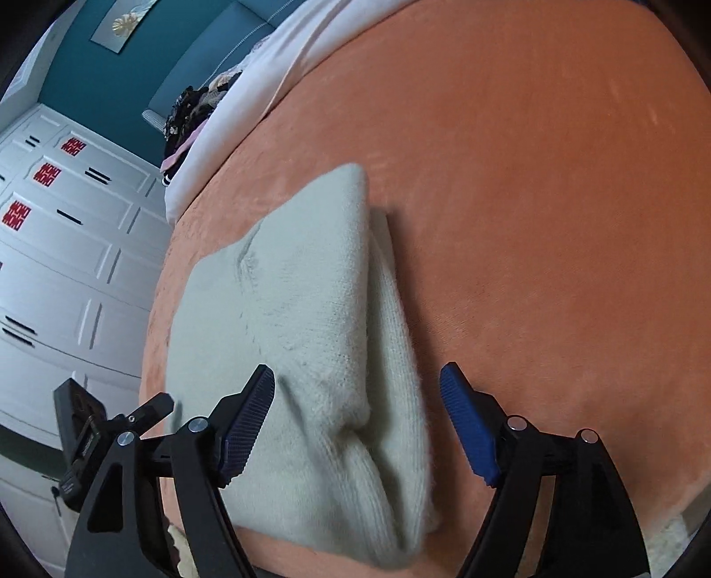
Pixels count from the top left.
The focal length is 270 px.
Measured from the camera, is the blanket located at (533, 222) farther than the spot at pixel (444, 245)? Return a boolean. false
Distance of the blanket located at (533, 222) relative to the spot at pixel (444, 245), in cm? 5.8
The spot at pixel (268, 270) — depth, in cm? 17.8
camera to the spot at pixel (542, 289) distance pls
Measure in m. 0.117
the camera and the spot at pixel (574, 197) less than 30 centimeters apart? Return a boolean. true
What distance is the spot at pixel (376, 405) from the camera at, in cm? 11.6
